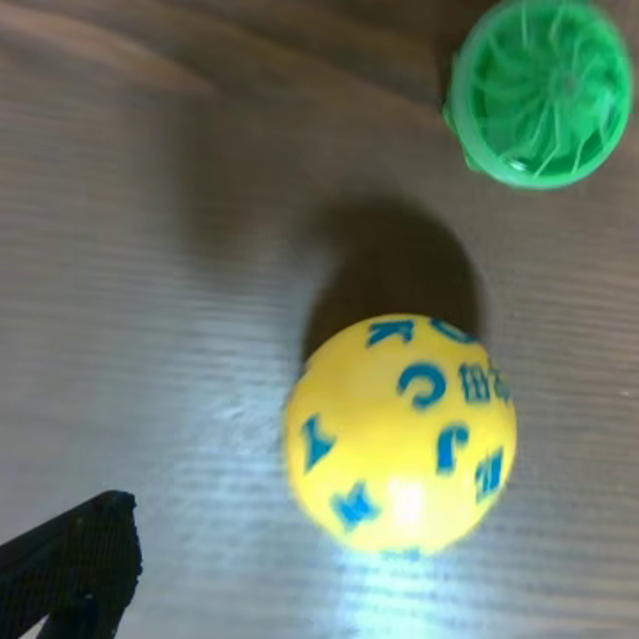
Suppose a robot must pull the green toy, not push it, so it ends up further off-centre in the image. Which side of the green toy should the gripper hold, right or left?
Right

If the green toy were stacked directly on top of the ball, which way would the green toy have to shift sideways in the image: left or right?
Left

